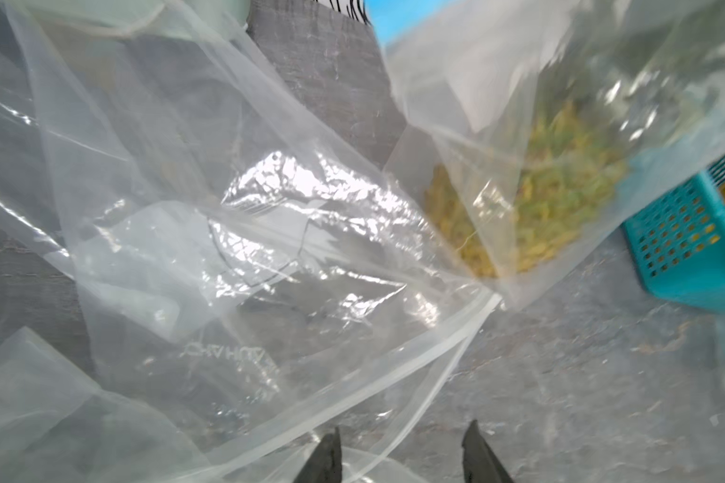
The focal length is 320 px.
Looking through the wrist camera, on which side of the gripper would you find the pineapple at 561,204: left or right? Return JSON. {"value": "right"}
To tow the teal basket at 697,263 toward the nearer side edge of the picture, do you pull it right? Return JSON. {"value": "yes"}
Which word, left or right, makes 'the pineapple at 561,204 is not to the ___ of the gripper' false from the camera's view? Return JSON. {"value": "right"}
